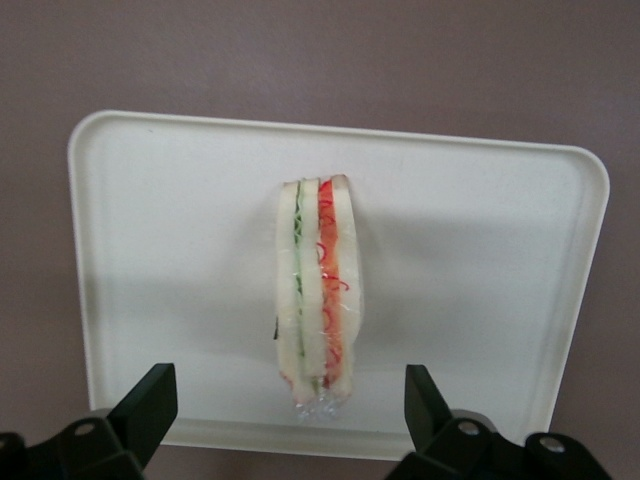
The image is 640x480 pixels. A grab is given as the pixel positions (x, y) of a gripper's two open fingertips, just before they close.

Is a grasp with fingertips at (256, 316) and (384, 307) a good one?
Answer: Yes

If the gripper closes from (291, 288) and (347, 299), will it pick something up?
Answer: No

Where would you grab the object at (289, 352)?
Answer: [[263, 290], [376, 286]]

